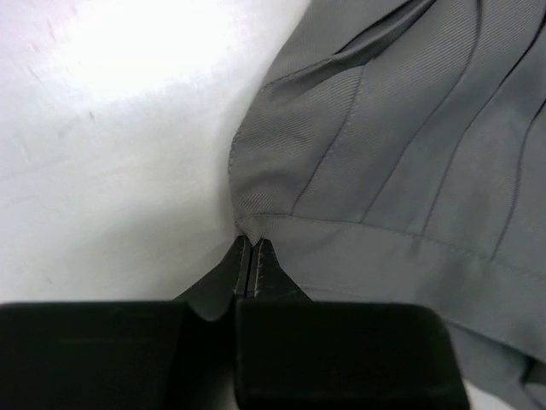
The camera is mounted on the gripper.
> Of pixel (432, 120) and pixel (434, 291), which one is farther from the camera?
Pixel (434, 291) is deeper.
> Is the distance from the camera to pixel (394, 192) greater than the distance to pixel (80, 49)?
yes
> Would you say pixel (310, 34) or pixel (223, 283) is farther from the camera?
Pixel (310, 34), it's more distant.
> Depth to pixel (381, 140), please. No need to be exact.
Around 17 cm.
